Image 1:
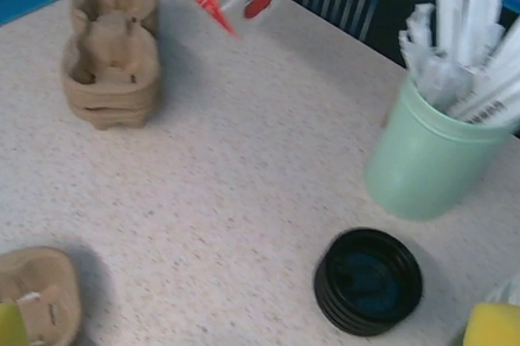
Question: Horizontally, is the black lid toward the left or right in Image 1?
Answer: Right

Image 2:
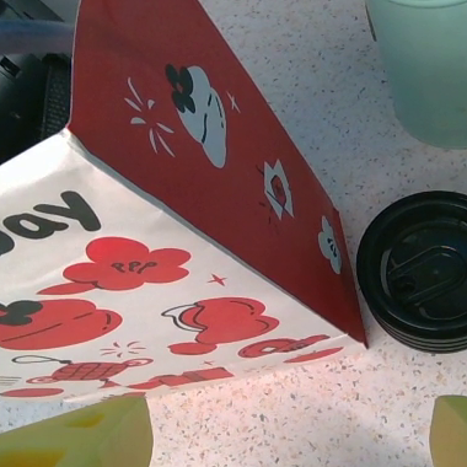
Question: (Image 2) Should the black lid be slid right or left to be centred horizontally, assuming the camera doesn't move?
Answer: Left

